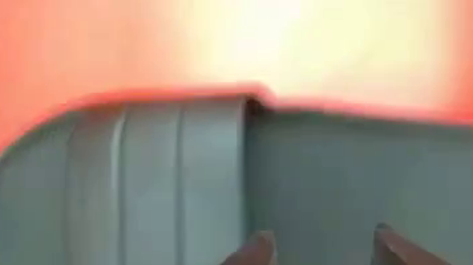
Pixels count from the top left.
[INFO] the slide near column 120, row 199 left/right of gripper: Left.
